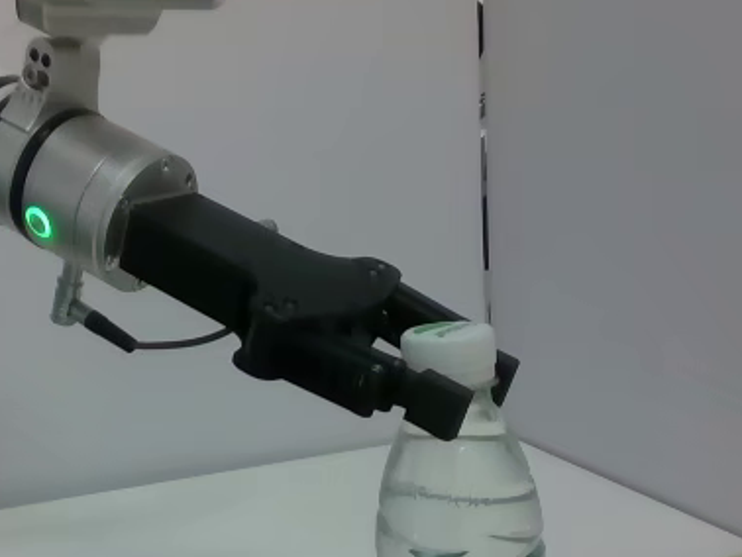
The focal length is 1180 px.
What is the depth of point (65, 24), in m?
0.42
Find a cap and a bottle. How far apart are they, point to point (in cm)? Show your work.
Cap: pixel (460, 350), depth ≈ 40.3 cm
Bottle: pixel (460, 550), depth ≈ 41.3 cm
Offset across the image ≈ 6.9 cm
Depth offset = 41.3 − 40.3 = 1.0 cm
Straight-line distance = √(offset across the image² + depth offset²) = √(6.9² + 1.0²) = 7.0 cm
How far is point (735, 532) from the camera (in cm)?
69.6
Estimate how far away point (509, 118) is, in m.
0.85
